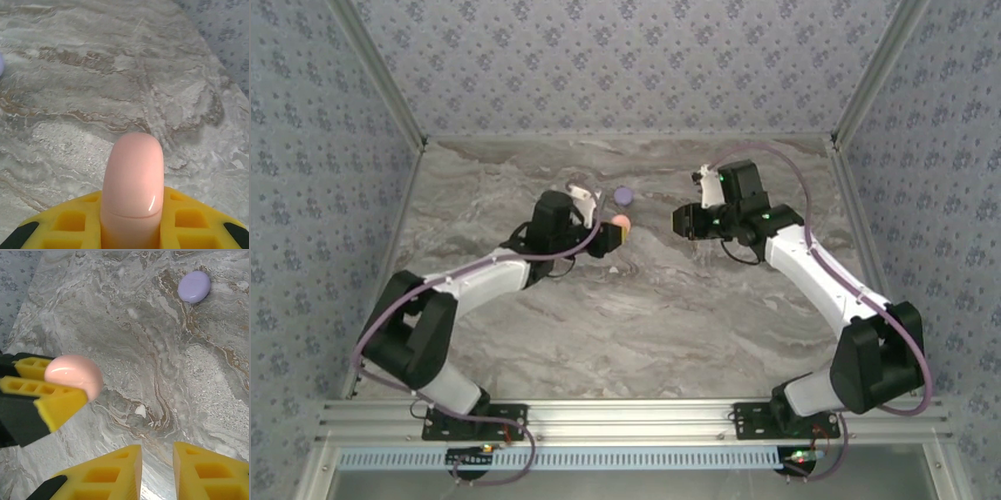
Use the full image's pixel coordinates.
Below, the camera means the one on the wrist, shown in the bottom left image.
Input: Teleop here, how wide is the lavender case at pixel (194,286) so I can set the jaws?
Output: My estimate is 5 centimetres.
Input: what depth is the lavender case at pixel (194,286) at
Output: Depth: 30 centimetres.
